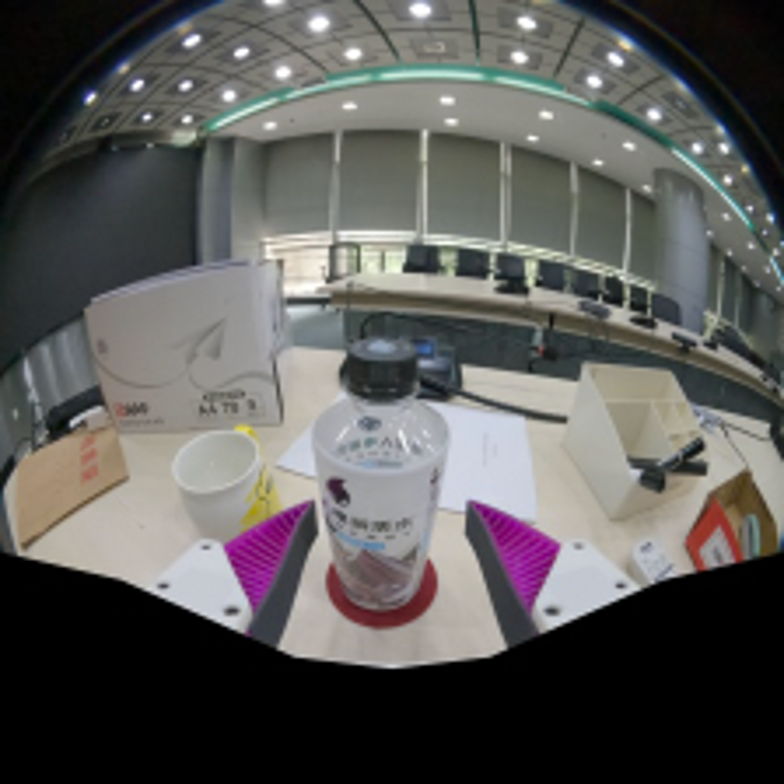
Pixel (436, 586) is 0.0in above the table.
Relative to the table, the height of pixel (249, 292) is 7.5in.
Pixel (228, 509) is 2.6in above the table.
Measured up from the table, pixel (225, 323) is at 6.2in.
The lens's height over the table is 9.3in.
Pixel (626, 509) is 0.6in above the table.
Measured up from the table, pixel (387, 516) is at 5.2in.
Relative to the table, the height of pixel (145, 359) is 4.9in.
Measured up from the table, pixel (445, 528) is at 0.0in.
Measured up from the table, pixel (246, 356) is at 4.3in.
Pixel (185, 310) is 7.1in above the table.
